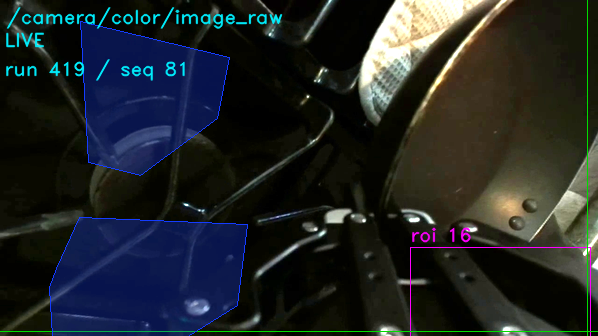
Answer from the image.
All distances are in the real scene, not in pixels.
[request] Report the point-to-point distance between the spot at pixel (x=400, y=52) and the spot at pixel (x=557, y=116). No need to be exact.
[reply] The spot at pixel (x=400, y=52) and the spot at pixel (x=557, y=116) sit about 96 mm from each other.
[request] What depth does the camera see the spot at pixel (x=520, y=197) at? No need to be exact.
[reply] Along the camera's viewing axis, the spot at pixel (x=520, y=197) is 209 mm out.
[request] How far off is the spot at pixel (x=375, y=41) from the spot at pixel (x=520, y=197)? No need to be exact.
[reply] The spot at pixel (x=520, y=197) and the spot at pixel (x=375, y=41) are 130 mm apart.
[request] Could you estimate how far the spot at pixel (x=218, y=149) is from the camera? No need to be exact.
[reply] From where the picture was taken, the spot at pixel (x=218, y=149) is about 229 mm away.
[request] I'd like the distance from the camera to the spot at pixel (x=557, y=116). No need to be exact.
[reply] The estimated depth of the spot at pixel (x=557, y=116) from the camera is 192 mm.
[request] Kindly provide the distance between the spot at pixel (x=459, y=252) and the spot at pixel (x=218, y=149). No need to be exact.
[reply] Between the spot at pixel (x=459, y=252) and the spot at pixel (x=218, y=149), the distance is 170 mm.
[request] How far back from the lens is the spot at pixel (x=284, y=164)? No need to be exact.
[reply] The range from the camera to the spot at pixel (x=284, y=164) is 225 mm.
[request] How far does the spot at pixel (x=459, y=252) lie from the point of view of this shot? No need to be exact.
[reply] The estimated depth of the spot at pixel (x=459, y=252) from the camera is 98 mm.
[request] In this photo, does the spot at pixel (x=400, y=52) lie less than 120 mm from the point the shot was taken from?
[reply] No.
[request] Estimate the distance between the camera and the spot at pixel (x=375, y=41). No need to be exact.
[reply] From where the picture was taken, the spot at pixel (x=375, y=41) is about 212 mm away.
